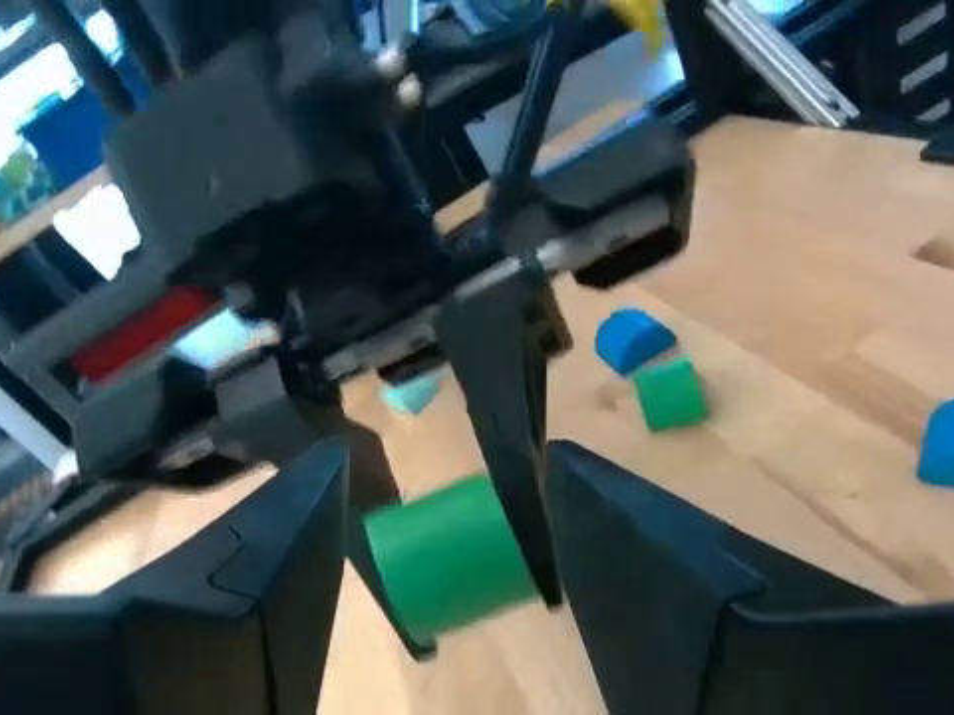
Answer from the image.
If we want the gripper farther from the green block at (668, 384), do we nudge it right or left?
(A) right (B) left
(B) left

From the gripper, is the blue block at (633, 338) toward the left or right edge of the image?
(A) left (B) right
(B) right

